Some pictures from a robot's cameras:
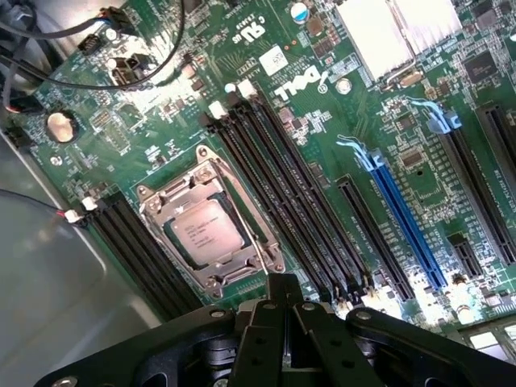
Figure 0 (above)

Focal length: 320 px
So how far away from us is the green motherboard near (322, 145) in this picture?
7.5 inches
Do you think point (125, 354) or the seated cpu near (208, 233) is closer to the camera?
Point (125, 354)
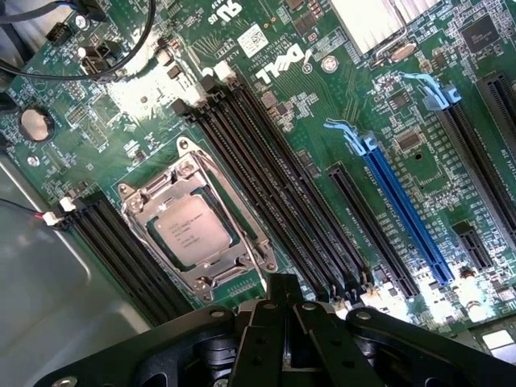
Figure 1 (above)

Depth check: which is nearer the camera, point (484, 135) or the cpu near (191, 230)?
Point (484, 135)
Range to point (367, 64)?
6.2 inches
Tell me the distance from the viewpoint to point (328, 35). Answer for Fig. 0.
6.7 inches
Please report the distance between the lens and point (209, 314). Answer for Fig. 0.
4.1 inches
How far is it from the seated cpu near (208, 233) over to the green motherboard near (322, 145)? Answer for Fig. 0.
3.8 inches
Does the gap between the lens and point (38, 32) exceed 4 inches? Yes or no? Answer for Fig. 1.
Yes
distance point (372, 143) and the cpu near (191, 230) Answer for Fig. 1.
4.7 inches
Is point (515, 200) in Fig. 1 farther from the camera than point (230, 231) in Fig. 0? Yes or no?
No
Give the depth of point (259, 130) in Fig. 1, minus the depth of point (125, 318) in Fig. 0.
-2.7 inches
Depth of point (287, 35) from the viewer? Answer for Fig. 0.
6.8 inches
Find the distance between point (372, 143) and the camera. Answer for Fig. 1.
6.2 inches
